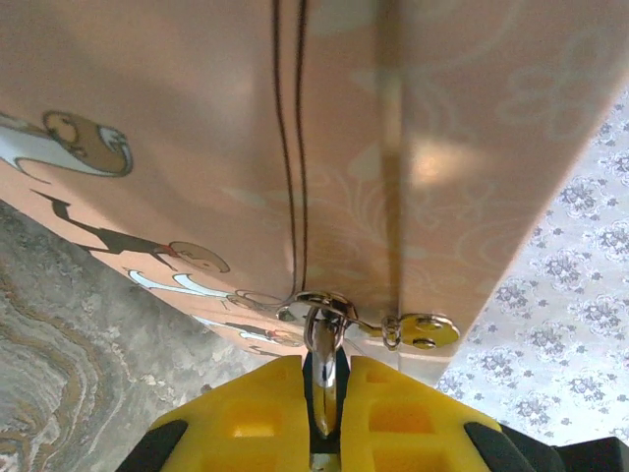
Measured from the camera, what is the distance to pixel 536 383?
61.1 centimetres

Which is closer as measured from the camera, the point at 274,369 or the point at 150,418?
the point at 274,369

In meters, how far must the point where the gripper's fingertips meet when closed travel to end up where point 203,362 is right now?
0.11

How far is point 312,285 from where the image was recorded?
7.6 cm

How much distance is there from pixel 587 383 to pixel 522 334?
0.11 metres

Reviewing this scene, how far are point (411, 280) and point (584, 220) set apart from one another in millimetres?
666

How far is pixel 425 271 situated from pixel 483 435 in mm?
26

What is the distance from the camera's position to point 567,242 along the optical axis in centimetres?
60.4

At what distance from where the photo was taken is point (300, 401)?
0.226ft

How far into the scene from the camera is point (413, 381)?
7.8 cm

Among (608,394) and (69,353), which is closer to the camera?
(69,353)

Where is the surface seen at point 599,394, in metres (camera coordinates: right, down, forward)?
(0.430, 0.243, 0.587)

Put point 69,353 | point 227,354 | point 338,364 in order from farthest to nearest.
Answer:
point 227,354, point 69,353, point 338,364

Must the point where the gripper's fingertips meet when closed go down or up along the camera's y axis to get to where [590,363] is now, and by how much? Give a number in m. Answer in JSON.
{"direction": "down", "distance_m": 0.161}

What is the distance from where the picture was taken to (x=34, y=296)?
99 millimetres

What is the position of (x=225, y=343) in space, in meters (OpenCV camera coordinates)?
(-0.050, 0.057, 0.203)

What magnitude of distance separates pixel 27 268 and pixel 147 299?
0.05 metres

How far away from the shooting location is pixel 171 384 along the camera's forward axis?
16.4cm

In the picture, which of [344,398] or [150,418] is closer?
[344,398]

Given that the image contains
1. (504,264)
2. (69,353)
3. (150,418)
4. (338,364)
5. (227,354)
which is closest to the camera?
(504,264)

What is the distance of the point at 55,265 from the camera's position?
0.337 feet

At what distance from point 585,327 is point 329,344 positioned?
2.213 feet

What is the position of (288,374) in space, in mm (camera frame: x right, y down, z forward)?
(-6, 28, 80)

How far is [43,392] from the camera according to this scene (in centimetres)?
10.7

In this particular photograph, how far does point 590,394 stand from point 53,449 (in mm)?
713

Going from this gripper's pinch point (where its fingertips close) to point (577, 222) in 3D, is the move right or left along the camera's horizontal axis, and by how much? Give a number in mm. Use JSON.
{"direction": "right", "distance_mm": 405}

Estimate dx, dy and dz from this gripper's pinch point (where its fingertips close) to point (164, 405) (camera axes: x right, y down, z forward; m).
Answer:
(-0.067, 0.037, 0.069)
